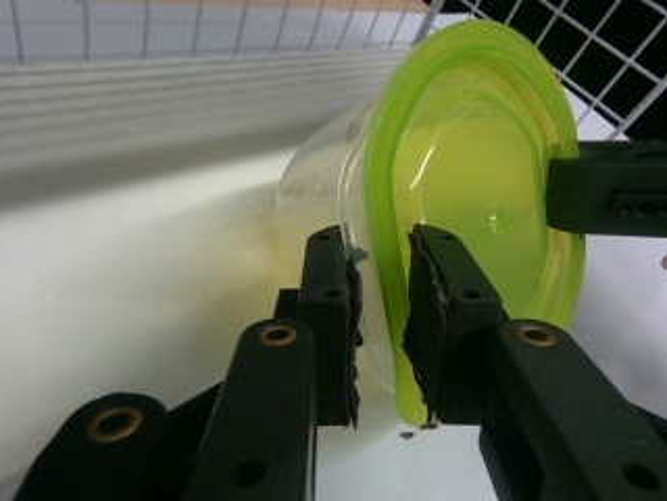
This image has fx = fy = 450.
- nearest to cam (the point at column 15, row 157|the point at column 215, row 69): The point at column 15, row 157.
- depth to the point at column 21, row 270: 0.14 m.
- which nearer the point at column 128, row 216 or the point at column 492, row 82: The point at column 492, row 82.
- the point at column 55, row 280 compared to the point at column 255, row 182, nearer: The point at column 55, row 280.
